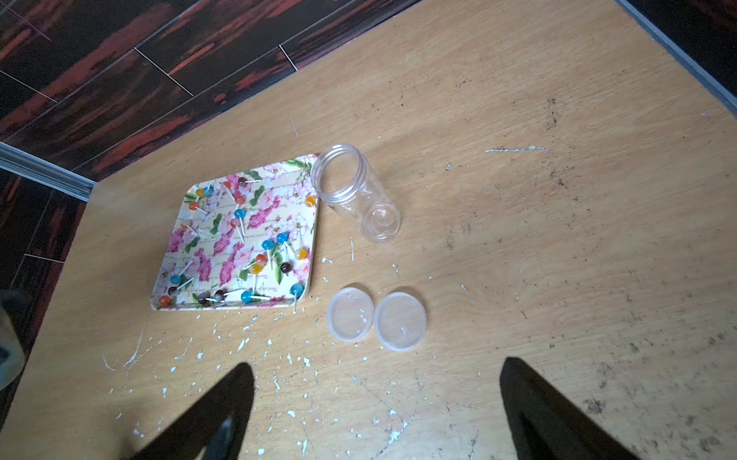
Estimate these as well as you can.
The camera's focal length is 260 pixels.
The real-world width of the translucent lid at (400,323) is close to 5.6 centimetres.
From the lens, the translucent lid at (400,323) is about 27.3 centimetres away.
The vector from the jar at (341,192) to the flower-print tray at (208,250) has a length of 32.0 centimetres.
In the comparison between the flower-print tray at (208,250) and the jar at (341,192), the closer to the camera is the jar.
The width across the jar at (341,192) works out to 5.1 centimetres.
